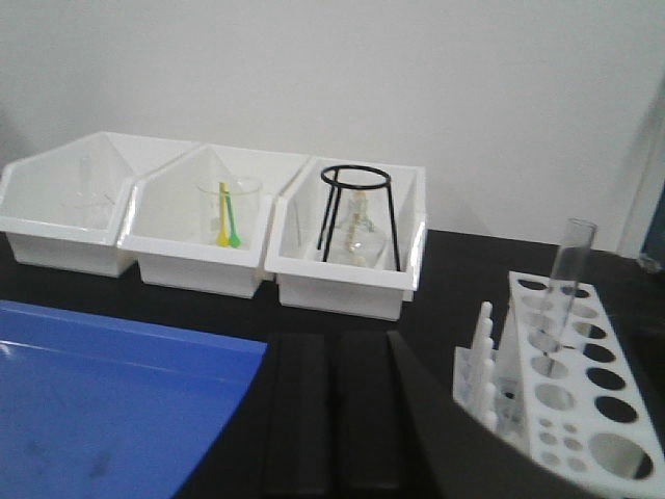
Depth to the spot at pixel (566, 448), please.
0.273 m
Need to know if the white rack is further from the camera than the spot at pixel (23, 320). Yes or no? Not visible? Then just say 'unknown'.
no
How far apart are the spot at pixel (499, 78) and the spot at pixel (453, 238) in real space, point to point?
0.229 m
